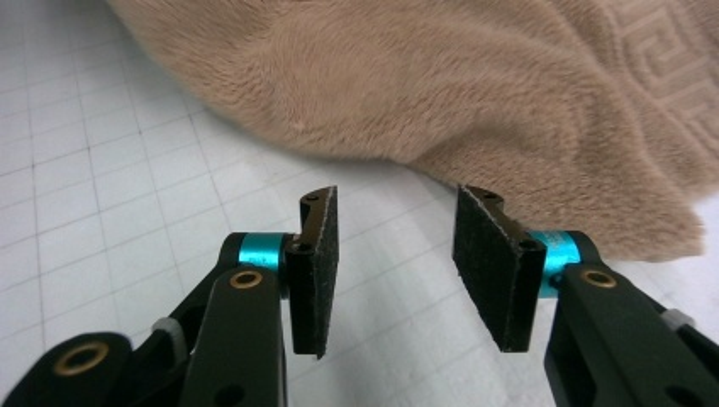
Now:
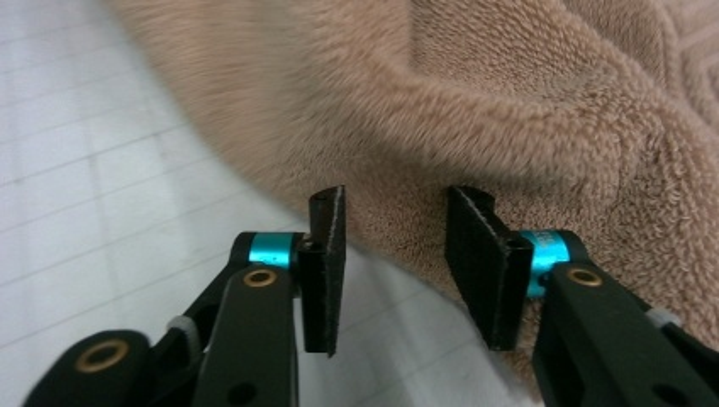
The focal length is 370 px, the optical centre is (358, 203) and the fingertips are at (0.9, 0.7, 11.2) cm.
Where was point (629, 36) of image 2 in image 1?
[584, 27]
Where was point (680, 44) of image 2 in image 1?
[621, 32]
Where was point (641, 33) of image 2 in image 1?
[592, 24]
